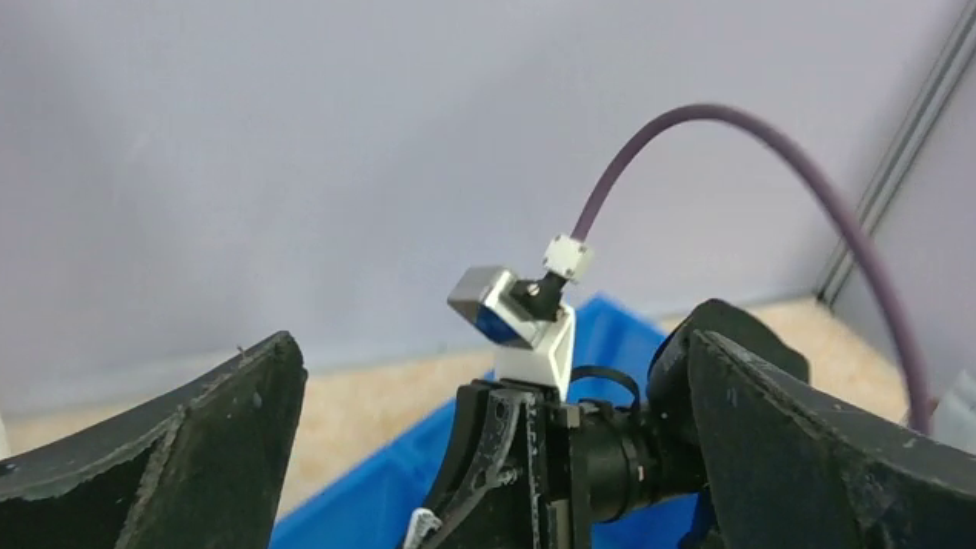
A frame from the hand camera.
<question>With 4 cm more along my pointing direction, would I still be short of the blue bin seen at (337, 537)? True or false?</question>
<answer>true</answer>
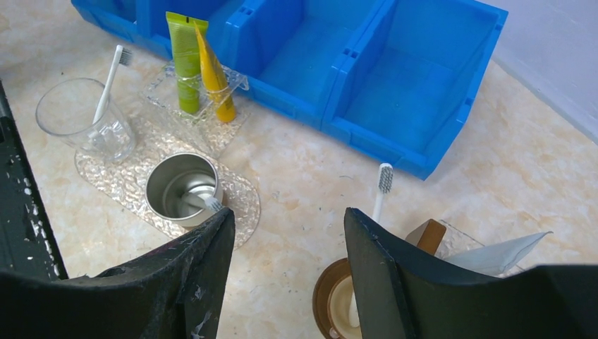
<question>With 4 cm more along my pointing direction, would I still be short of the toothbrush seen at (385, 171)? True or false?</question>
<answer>true</answer>
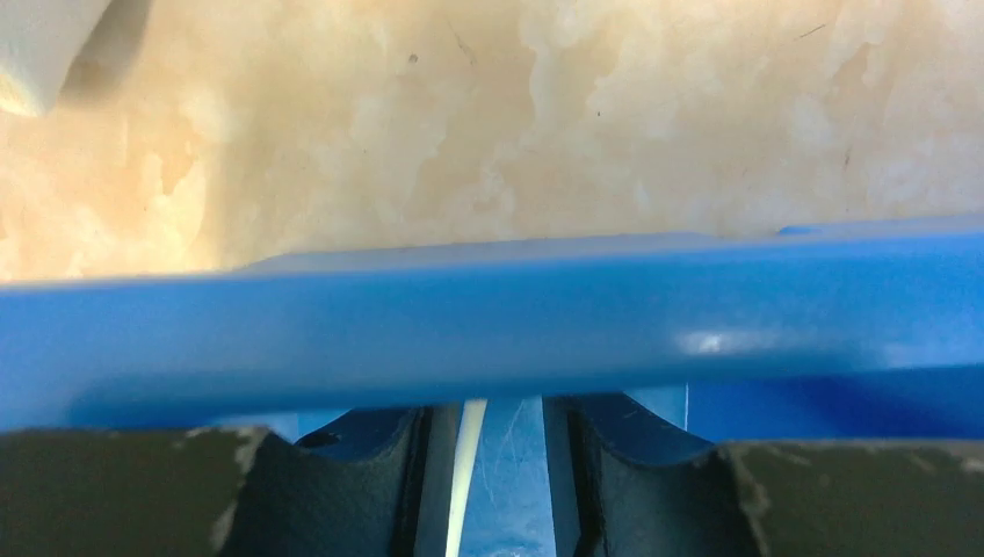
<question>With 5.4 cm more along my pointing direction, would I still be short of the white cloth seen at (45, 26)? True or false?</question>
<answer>false</answer>
